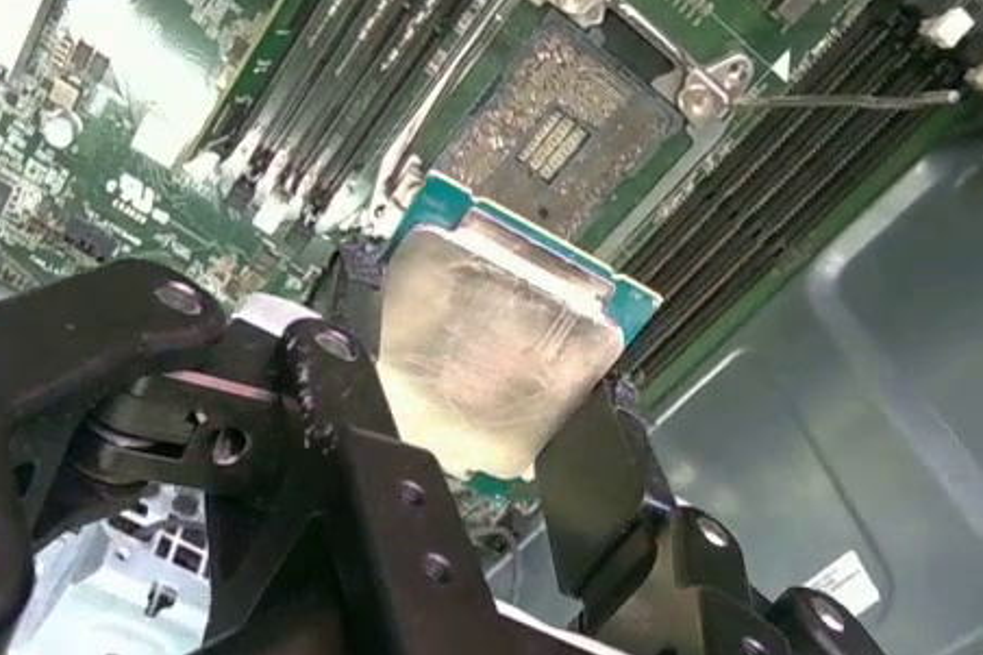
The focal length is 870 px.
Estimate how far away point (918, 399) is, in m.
0.216
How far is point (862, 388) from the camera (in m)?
0.233
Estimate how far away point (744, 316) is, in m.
0.286
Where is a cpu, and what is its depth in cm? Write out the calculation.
Pixel: (490, 336)
Endpoints: (381, 282), (581, 399)
Span in pixels = sqrt((581 - 381)^2 + (399 - 282)^2) = 232 px
Physical span ≈ 4.0 cm
Depth = focal length * physical span / span in pixels = 870 * 4.0 / 232 = 15.0 cm
